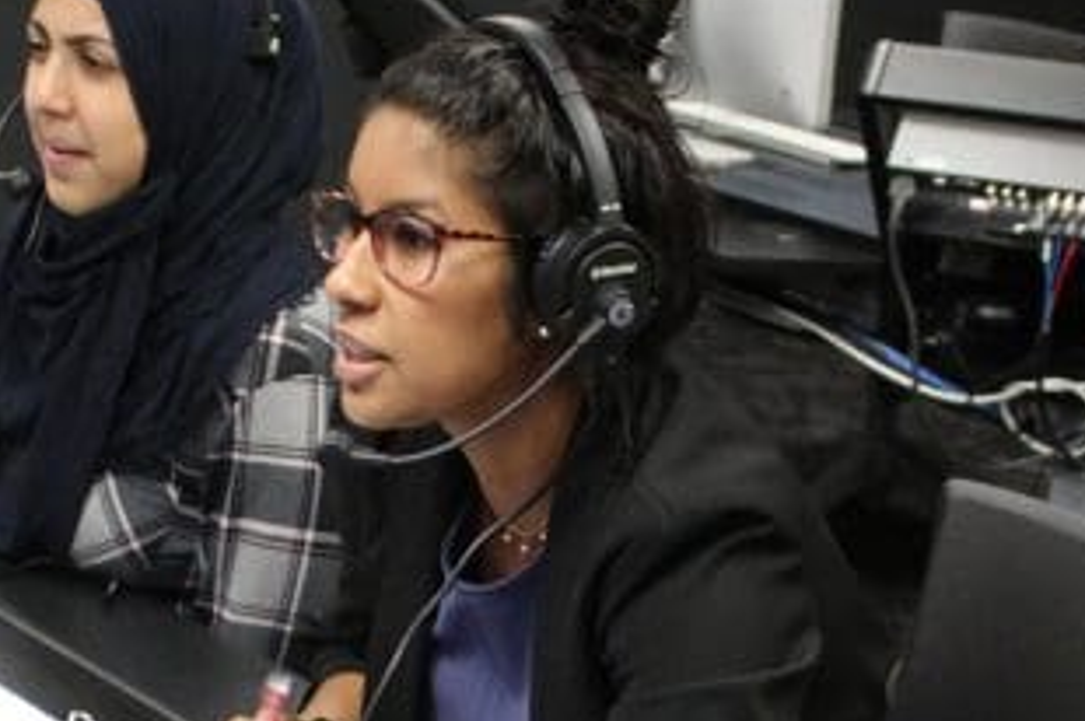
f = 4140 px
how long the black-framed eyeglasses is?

~0.4 feet

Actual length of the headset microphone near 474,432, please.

~0.6 feet

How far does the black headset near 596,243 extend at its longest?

~0.6 feet

